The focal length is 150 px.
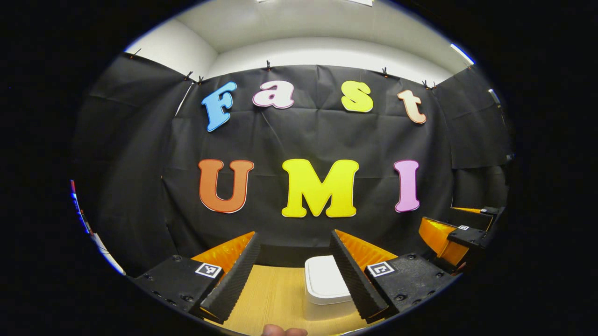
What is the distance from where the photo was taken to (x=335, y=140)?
0.657 m

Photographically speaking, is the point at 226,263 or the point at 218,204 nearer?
the point at 226,263

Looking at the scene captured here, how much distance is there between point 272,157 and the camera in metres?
0.638

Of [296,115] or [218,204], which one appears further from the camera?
[296,115]

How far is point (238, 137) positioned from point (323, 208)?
52.8 centimetres

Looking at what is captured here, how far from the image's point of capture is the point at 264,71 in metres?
0.685

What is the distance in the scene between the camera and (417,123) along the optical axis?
641mm

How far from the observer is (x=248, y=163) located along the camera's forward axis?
62.7 centimetres

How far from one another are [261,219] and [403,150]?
78.7 centimetres

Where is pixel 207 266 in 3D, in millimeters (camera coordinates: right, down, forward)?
(-57, 69, 59)

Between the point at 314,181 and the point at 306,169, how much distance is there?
69 millimetres

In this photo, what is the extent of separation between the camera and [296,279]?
1.561 ft

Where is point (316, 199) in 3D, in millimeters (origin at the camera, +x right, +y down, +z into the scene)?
(75, 146, 611)

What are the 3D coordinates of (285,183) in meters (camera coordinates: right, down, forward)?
(-0.056, 0.067, 0.625)

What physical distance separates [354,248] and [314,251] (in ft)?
1.967

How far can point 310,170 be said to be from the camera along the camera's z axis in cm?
63.1

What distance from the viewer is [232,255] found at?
3.38 inches

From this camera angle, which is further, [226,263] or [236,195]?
[236,195]

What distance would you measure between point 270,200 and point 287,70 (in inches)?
32.25

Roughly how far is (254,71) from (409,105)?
98.2 cm

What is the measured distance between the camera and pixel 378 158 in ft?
2.064
